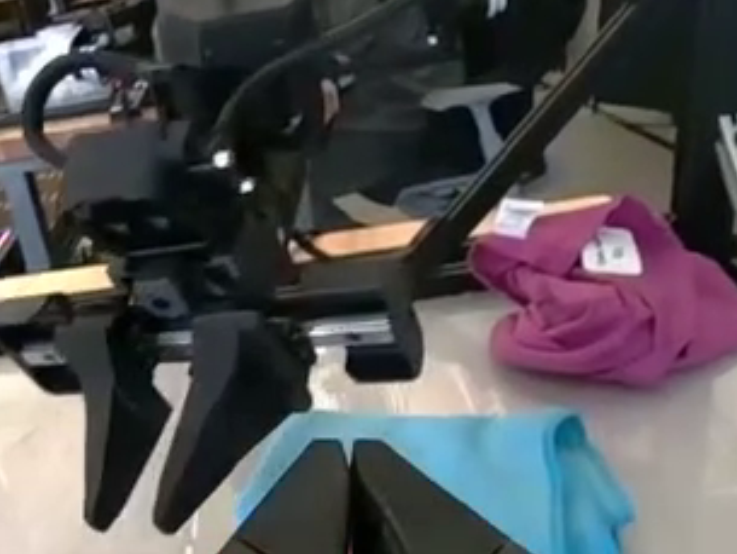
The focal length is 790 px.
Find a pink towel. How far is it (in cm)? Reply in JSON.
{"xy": [605, 325], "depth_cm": 43.9}
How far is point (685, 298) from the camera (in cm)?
46.6
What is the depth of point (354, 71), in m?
1.658
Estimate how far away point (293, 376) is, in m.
0.295
